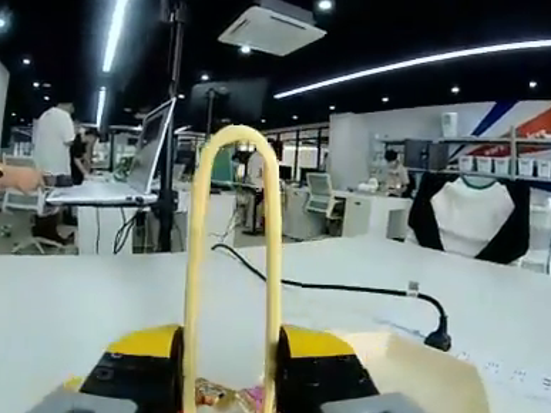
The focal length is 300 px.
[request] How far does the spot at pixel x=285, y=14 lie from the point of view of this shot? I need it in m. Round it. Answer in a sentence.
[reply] The distance between the lens and the spot at pixel x=285, y=14 is 2.53 m.
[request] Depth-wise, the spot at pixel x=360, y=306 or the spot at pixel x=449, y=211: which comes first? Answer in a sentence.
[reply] Depth-wise, of the spot at pixel x=360, y=306 and the spot at pixel x=449, y=211, the nearer is the spot at pixel x=360, y=306.
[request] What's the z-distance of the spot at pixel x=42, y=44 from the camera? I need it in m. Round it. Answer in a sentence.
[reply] The estimated depth of the spot at pixel x=42, y=44 from the camera is 2.84 m.
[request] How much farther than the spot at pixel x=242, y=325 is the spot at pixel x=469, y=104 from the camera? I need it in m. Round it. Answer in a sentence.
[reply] The depth of the spot at pixel x=469, y=104 exceeds that of the spot at pixel x=242, y=325 by 3.97 m.
